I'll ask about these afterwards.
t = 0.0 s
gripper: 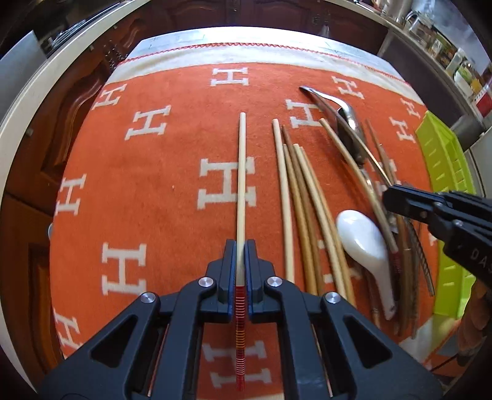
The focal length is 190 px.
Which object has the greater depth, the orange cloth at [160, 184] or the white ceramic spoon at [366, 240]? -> orange cloth
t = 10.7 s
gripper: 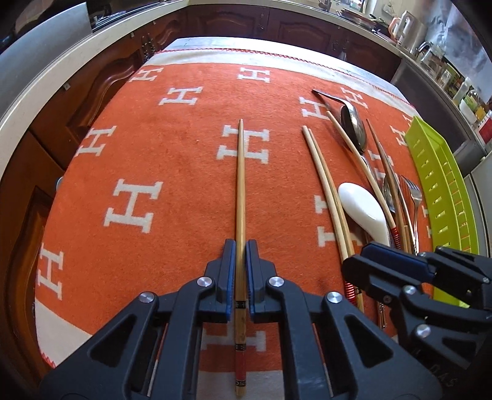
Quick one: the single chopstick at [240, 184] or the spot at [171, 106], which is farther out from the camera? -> spot at [171, 106]
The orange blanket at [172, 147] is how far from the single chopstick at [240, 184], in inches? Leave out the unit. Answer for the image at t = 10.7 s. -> 3
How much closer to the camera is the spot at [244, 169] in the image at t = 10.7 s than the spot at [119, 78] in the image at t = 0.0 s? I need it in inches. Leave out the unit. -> 2
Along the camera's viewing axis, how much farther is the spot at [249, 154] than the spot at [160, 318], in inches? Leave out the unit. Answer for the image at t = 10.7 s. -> 4
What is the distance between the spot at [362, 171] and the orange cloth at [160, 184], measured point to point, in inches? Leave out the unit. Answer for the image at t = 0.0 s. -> 7
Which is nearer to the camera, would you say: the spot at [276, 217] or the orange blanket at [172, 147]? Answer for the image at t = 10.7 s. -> spot at [276, 217]
